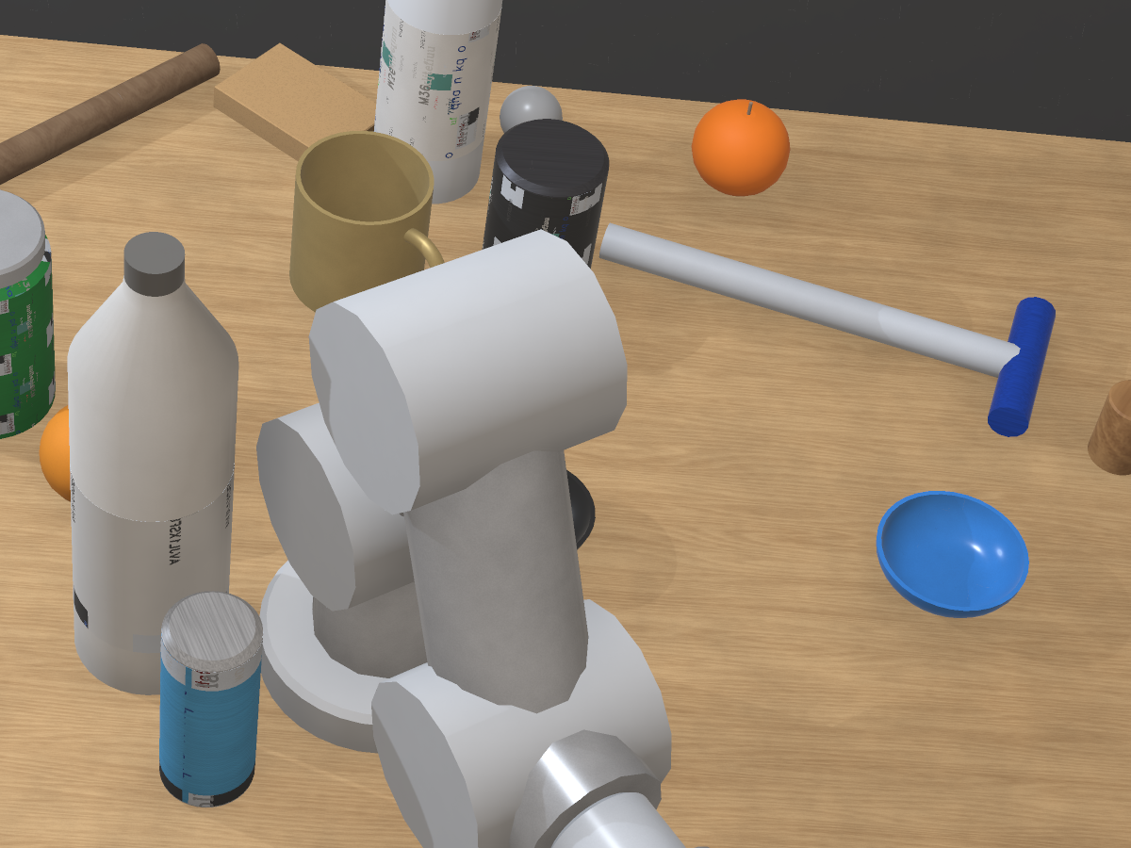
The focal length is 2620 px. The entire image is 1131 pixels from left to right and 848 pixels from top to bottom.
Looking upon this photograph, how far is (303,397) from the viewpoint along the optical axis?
65.75 inches

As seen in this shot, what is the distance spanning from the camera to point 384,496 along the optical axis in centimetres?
129.2

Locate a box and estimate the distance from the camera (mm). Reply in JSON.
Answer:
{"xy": [292, 102], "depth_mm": 1827}

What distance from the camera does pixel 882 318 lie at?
5.737 feet

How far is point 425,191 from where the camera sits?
1.706 metres

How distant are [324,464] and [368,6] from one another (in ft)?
2.743

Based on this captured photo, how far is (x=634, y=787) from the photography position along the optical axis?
4.393 feet

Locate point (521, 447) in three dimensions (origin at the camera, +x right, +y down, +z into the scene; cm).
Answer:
(-2.1, 1.1, 127.5)

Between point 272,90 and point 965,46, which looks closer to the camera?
point 272,90

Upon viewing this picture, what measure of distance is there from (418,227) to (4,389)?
285 millimetres

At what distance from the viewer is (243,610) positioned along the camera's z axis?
4.536 ft

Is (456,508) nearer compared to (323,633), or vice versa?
(456,508)

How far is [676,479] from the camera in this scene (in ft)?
5.453

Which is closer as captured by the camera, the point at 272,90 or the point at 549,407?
the point at 549,407

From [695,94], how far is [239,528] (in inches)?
29.09

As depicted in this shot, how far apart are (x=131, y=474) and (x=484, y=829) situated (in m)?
0.259

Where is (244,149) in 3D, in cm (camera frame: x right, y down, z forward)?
(-22.2, -19.0, 181.8)

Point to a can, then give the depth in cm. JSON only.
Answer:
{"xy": [548, 185], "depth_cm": 166.9}

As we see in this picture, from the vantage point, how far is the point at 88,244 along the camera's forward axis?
5.702 feet
